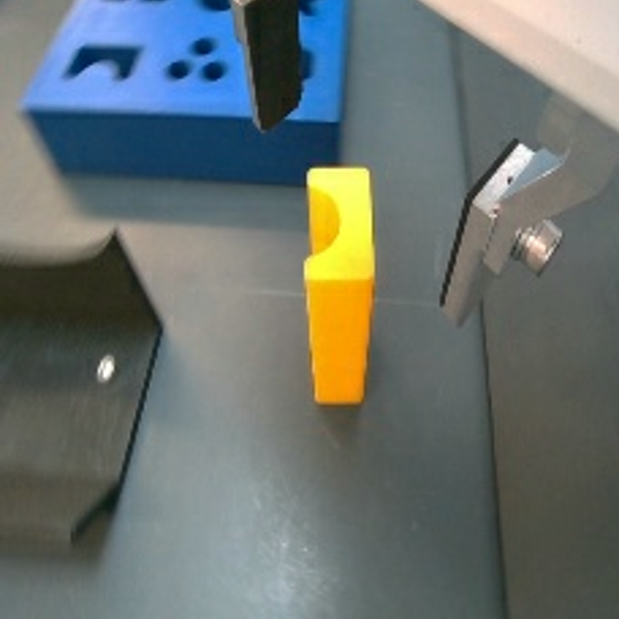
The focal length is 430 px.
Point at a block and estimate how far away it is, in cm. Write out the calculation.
Pixel: (338, 272)
Endpoints: (308, 286), (373, 286)
Size in pixels = 373 − 308 = 65 px
Real size ≈ 2.7 cm
Distance = focal length × real size / size in pixels = 430 × 2.7 / 65 = 17.9 cm
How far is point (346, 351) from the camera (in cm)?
21.2
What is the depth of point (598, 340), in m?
0.210
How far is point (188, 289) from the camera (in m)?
0.290
